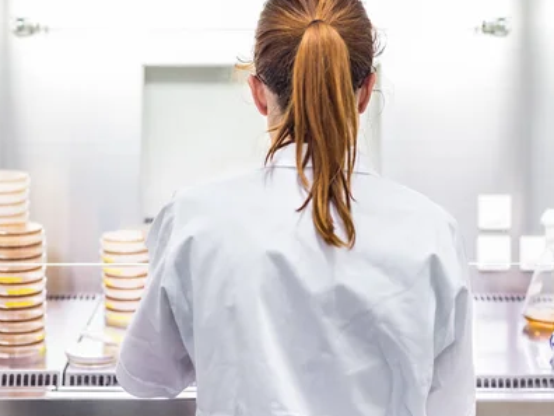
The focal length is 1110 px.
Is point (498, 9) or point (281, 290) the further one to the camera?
point (498, 9)

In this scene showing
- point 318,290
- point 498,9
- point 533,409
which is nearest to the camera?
point 318,290

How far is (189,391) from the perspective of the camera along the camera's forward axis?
1.74 m

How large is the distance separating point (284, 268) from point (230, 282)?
6 centimetres

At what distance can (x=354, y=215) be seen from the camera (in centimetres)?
124

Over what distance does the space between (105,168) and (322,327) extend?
1.17 meters

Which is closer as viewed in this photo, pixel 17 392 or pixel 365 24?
pixel 365 24

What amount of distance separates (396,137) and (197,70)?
1.39 feet

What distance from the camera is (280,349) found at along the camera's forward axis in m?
1.22

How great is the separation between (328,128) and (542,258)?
1056 mm

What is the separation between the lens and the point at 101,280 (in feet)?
6.82

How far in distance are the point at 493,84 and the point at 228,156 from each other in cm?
55

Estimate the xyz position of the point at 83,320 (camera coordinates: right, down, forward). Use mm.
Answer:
(-364, 210, 2085)

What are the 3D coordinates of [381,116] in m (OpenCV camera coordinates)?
(0.21, -0.18, 2.25)

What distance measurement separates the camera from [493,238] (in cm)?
225

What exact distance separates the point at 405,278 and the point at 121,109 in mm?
1182

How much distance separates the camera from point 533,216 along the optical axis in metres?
2.24

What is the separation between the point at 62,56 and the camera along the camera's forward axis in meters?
2.27

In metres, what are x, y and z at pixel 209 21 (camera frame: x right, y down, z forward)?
(-0.14, -0.37, 2.21)

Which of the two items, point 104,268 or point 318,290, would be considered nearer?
point 318,290

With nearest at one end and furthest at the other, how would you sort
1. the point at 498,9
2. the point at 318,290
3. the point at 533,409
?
the point at 318,290 → the point at 533,409 → the point at 498,9

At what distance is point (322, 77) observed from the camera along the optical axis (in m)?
1.24

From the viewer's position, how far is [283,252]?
1.21 metres
